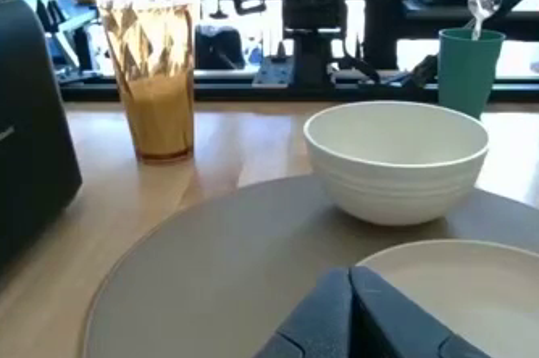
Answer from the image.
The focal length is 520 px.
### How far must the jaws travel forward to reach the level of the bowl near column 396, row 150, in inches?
About 15 inches.

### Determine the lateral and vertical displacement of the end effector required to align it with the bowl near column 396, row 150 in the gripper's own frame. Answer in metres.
Right: 0.09 metres, down: 0.08 metres.

